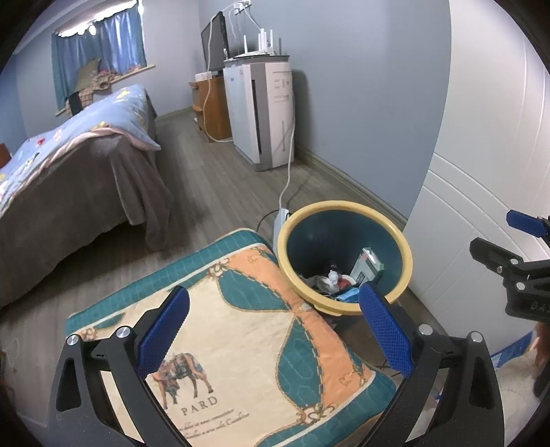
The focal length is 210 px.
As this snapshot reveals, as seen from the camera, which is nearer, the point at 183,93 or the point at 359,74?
the point at 359,74

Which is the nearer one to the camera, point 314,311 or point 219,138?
point 314,311

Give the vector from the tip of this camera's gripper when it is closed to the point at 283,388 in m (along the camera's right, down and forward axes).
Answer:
(0.012, 0.186, 0.098)

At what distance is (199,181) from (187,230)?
38.5 centimetres

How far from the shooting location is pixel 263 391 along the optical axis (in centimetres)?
22.9

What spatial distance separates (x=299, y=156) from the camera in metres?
1.158

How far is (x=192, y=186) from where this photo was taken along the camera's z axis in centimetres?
104.4

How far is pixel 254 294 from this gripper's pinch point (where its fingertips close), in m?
0.227

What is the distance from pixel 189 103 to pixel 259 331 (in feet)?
10.582

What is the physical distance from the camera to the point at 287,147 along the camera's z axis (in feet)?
3.494

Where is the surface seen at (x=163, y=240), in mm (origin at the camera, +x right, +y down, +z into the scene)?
(-442, 51, 753)

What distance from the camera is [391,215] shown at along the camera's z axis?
2.399 feet

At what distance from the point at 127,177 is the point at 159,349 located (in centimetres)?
68.6

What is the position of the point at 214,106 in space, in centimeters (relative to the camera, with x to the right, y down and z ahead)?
(-43.8, -86.7, 129.7)

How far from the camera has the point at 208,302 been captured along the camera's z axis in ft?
1.098

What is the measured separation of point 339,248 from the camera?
52.3cm

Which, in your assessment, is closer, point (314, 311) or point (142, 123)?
point (314, 311)

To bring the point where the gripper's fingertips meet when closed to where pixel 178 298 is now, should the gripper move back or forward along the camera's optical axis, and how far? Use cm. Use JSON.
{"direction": "back", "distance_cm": 3.5}

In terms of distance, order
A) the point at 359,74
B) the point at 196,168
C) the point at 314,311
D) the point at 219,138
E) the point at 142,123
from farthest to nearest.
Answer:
the point at 219,138 → the point at 196,168 → the point at 142,123 → the point at 359,74 → the point at 314,311

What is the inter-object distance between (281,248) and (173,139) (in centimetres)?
186.1

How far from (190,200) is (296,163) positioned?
606 millimetres

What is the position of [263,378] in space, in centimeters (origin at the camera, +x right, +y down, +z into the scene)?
(-1.7, 21.3, 24.2)

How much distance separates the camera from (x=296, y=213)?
43.2 centimetres

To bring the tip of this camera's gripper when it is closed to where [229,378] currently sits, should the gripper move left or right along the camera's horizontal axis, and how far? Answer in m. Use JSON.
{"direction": "left", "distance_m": 0.067}

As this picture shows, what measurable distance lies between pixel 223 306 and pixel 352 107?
0.795 metres

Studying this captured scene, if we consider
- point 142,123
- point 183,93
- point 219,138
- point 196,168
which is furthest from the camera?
point 183,93

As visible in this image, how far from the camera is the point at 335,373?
0.235 meters
